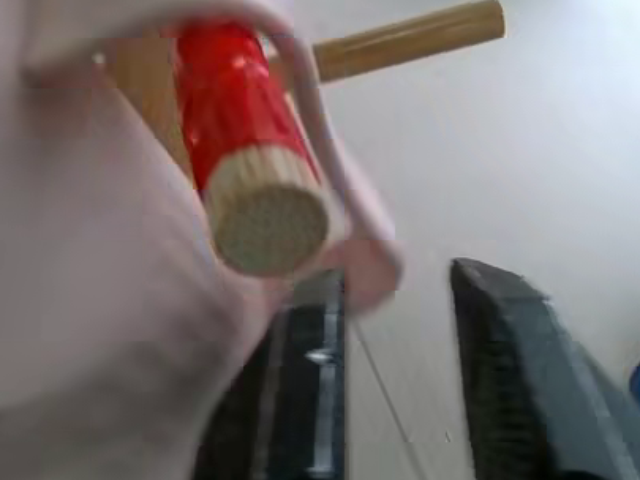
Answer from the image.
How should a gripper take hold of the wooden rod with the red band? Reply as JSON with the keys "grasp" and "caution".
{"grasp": "close the jaws across the rod's round sides", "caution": "avoid snagging anything draped next to it"}
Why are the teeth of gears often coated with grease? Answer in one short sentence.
Grease reduces friction and wear where the teeth rub together.
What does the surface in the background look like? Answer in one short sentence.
It is a plain, pale, whitish-grey surface.
Which is further off, the spot at 465,272 or the spot at 637,423? Answer in a sentence.
That's the spot at 465,272.
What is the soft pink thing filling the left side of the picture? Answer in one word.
Cloth
